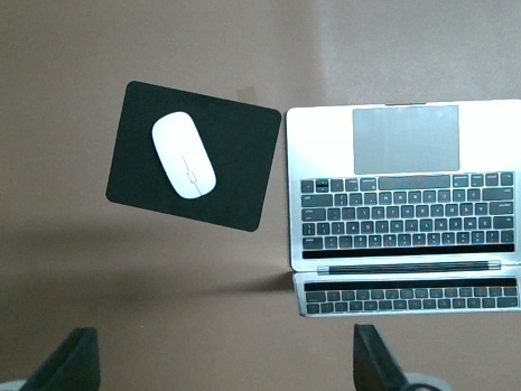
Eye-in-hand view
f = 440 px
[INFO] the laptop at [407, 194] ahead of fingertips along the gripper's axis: 15.4 in.
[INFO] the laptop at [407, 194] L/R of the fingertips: Right.
